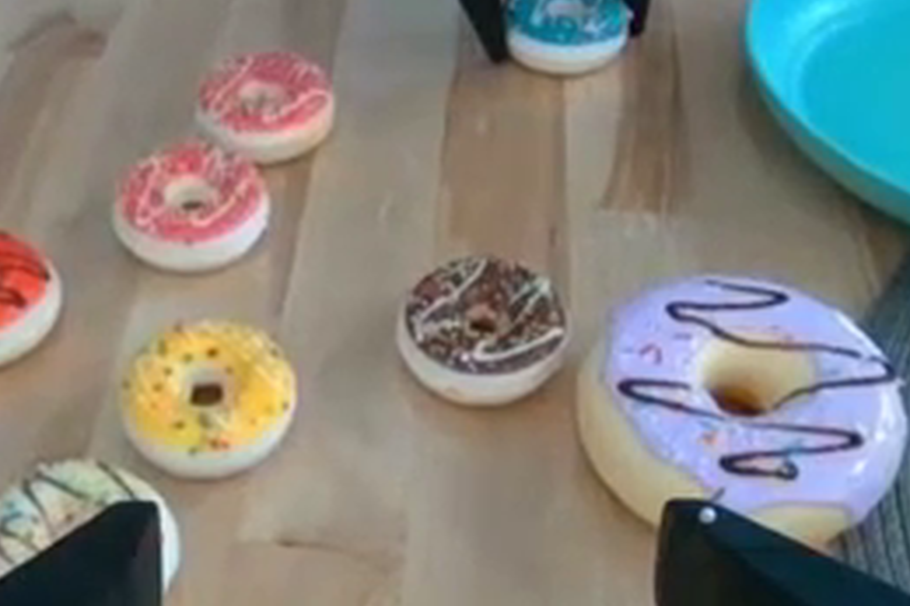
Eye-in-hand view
Any idea how wide the yellow donut near x=211, y=373 is? Answer in centimeters. Say it as you would aloud.
Answer: five centimetres
